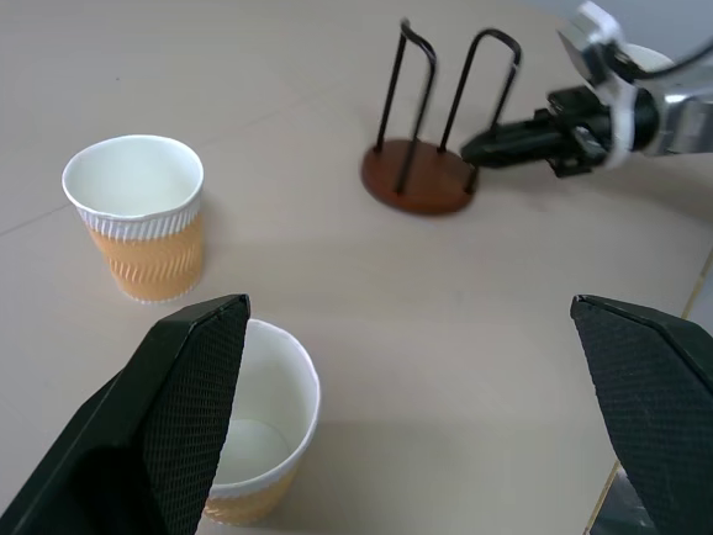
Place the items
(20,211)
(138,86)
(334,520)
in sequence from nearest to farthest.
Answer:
(334,520) → (20,211) → (138,86)

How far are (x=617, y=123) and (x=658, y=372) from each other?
322 millimetres

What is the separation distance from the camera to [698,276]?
373 millimetres

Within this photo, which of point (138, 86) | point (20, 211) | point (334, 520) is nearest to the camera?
point (334, 520)

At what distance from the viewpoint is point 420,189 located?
0.388 metres

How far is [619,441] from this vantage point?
8.5 centimetres

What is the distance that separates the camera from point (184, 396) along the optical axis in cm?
7.1

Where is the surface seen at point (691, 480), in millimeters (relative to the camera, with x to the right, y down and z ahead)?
(47, 30, 67)

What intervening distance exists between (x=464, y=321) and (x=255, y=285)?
138mm

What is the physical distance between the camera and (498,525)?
0.784ft

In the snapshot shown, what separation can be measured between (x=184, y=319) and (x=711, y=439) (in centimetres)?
7.9

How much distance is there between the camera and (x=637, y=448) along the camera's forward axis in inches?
3.14

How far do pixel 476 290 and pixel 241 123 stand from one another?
256mm

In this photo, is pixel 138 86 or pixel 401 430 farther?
pixel 138 86

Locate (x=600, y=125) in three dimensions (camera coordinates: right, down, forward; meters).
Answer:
(0.175, -0.102, 0.347)

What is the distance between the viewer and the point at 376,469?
0.814ft

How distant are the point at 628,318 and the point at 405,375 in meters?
0.210

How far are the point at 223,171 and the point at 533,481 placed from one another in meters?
0.306

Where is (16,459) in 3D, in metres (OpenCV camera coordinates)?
(-0.165, 0.093, 0.232)

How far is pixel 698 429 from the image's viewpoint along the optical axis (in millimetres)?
65

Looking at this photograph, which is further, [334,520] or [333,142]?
[333,142]

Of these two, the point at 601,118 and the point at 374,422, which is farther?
the point at 601,118

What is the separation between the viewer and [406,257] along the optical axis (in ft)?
1.142
